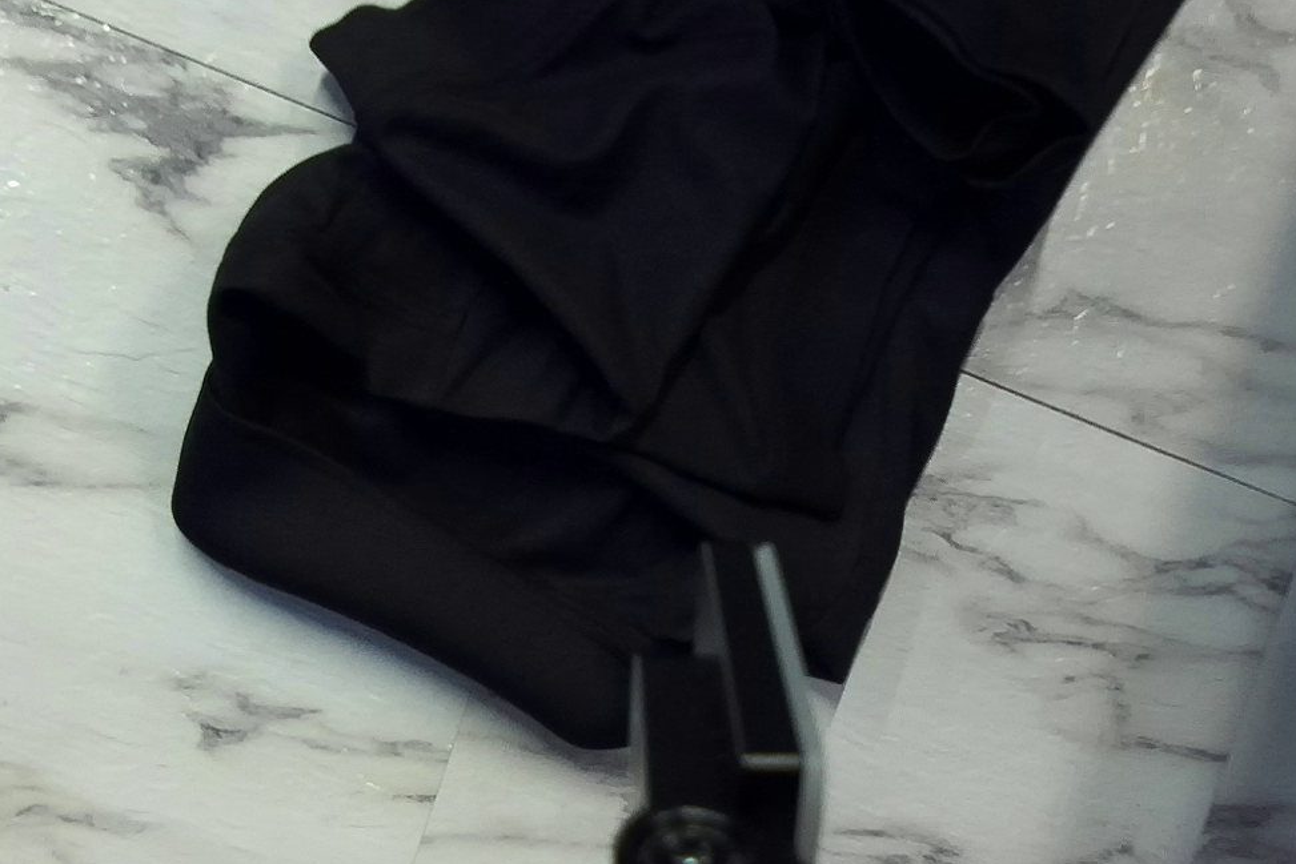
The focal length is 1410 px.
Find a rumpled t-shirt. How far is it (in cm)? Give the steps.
Location: (608, 273)
Edge pixels: (366, 8), (978, 326)
Span in pixels = √((978 − 366)² + (326 − 8)²) = 690 px
True span ≈ 23.4 cm
Depth = focal length × true span / span in pixels = 1410 × 23.4 / 690 = 47.8 cm
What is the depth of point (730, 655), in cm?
12.0
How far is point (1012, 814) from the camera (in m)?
0.548
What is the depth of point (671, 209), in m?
0.455
